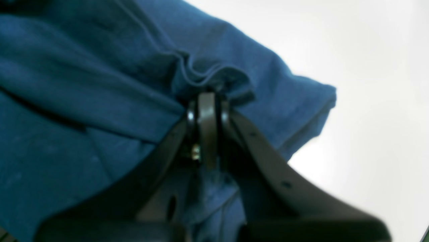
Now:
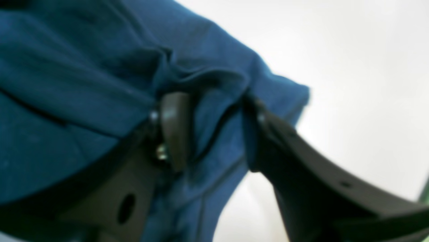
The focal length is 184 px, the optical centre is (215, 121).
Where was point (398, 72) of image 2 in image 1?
out of view
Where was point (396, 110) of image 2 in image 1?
out of view
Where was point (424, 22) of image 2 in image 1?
out of view
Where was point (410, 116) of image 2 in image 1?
out of view
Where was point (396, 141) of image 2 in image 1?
out of view
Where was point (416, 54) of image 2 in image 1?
out of view
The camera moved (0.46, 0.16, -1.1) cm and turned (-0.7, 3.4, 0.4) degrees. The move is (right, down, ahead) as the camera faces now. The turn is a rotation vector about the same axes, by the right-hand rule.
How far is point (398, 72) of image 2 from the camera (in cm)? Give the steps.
Same point in image 1: out of view, so can't triangulate
Estimated depth ≈ 15.3 cm
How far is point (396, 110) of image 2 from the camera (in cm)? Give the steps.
Same point in image 1: out of view, so can't triangulate
Estimated depth ≈ 16.0 cm
